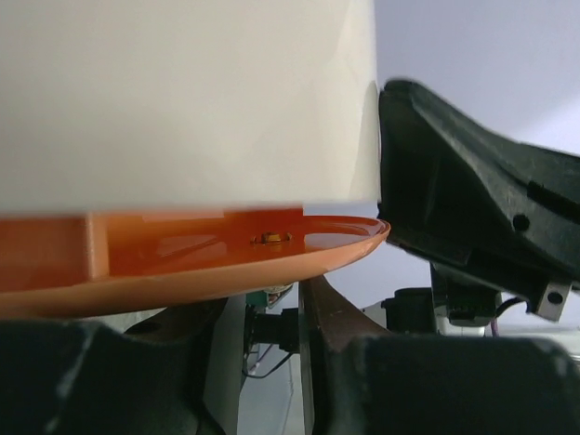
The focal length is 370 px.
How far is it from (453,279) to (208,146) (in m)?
0.285

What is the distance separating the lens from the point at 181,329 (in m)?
0.073

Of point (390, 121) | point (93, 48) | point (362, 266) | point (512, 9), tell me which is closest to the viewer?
point (93, 48)

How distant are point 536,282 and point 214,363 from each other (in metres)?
0.169

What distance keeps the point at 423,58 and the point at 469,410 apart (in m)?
0.876

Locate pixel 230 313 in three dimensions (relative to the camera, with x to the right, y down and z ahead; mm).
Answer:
(-16, 26, 98)

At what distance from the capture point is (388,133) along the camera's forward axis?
14.8 cm

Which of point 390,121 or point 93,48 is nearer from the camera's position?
point 93,48

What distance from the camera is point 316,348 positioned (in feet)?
0.210

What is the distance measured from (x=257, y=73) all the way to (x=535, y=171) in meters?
0.141

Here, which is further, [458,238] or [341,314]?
[458,238]

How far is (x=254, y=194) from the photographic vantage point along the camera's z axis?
66 millimetres

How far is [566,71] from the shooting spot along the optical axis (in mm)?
723

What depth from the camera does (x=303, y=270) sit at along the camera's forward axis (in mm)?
81

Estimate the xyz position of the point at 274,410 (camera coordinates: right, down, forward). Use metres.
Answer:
(-0.044, 0.553, 1.036)

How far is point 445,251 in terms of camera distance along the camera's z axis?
0.185m

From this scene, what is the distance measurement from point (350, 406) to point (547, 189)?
15.2cm

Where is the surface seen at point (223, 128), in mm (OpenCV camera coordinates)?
(-11, -15, 62)

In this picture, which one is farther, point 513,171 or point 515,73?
point 515,73

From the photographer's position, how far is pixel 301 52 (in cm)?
7.1

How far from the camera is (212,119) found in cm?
6.1

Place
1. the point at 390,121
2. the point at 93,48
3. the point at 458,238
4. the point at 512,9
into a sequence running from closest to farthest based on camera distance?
the point at 93,48, the point at 390,121, the point at 458,238, the point at 512,9

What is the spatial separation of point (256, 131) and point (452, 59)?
84.9cm
